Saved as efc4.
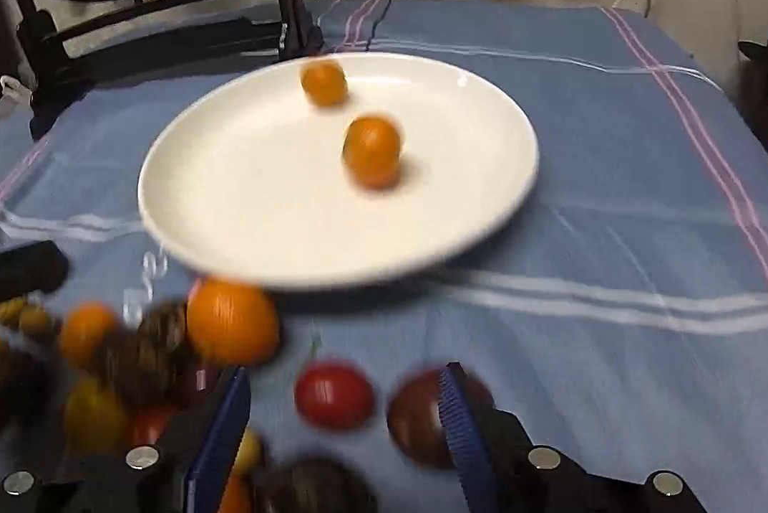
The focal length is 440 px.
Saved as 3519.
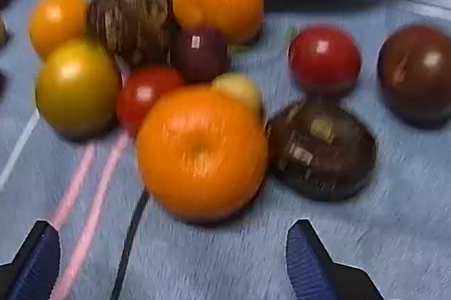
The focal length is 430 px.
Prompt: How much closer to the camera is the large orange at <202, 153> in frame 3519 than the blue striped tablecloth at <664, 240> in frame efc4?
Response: 80 mm

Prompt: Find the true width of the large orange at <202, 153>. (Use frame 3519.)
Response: Approx. 43 mm

